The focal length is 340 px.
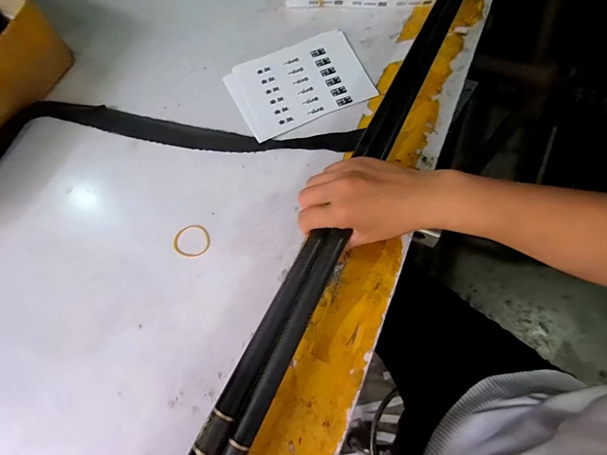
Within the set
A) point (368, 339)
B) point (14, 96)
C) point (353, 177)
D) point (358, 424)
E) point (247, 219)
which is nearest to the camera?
point (353, 177)

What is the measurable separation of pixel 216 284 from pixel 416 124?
1.017 feet

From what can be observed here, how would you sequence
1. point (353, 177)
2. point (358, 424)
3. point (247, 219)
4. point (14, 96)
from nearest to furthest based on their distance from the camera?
point (353, 177)
point (247, 219)
point (14, 96)
point (358, 424)

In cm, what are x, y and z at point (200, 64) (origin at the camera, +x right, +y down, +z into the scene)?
(-14.7, -23.3, 48.6)

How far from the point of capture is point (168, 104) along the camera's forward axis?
0.46m

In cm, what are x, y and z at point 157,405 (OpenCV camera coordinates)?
(-14.0, 17.1, 32.7)

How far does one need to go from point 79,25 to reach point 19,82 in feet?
0.46

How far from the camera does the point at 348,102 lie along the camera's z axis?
1.464ft

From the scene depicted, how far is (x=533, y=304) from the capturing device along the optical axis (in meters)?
1.02

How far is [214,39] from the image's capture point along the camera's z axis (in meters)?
0.50

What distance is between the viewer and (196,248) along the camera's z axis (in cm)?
38.4

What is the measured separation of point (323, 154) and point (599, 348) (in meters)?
1.04

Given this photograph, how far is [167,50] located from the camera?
1.632 ft

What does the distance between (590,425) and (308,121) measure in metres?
0.39

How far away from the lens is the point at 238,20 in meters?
0.52

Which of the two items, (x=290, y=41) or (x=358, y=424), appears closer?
(x=290, y=41)

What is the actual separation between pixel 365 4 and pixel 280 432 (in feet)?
1.84

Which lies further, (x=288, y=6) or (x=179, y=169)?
(x=288, y=6)

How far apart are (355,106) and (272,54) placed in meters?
0.15

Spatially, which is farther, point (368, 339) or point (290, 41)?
point (290, 41)

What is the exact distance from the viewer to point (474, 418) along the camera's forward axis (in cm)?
38.6

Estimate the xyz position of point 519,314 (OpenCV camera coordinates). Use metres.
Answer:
(0.638, 0.257, 1.008)

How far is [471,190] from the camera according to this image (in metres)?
0.29
